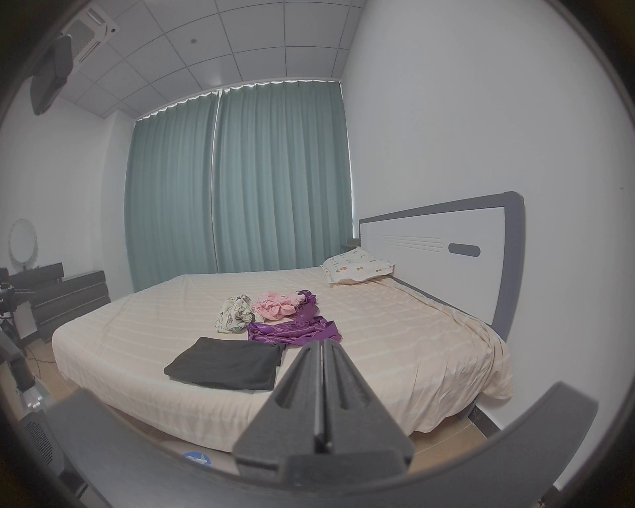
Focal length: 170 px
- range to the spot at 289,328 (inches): 22.3
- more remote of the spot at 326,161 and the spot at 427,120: spot at 326,161
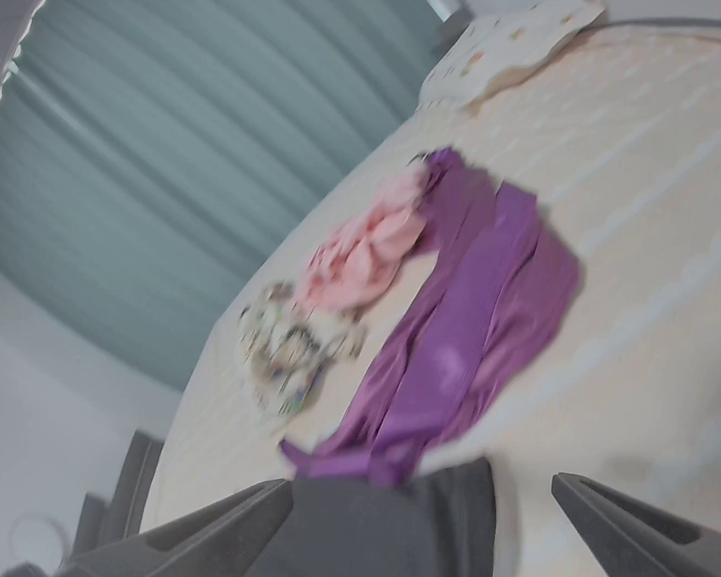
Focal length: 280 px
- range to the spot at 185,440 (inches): 28.2
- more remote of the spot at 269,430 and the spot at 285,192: spot at 285,192
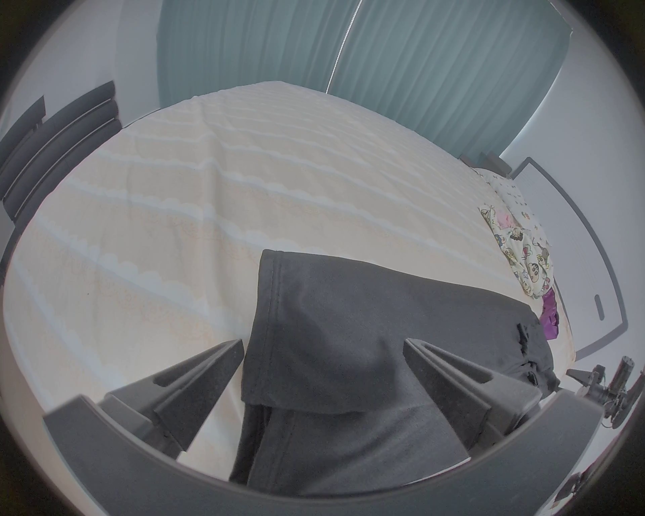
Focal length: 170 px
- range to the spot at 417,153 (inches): 20.1
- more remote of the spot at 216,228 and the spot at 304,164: spot at 304,164
